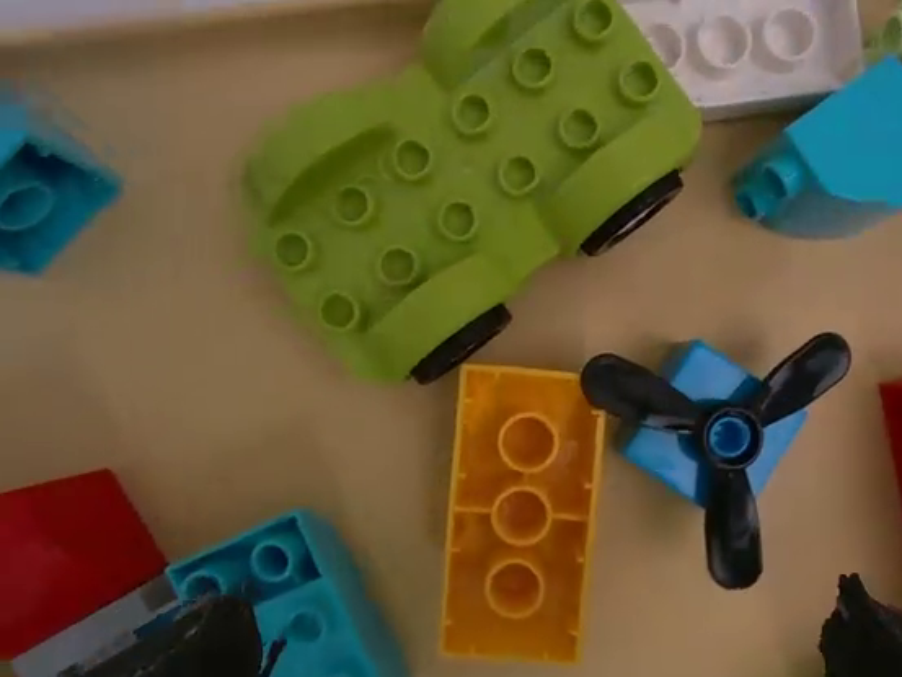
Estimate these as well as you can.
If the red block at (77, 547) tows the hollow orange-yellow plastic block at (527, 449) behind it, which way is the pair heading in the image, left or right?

left

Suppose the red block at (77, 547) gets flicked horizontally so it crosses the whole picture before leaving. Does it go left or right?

right

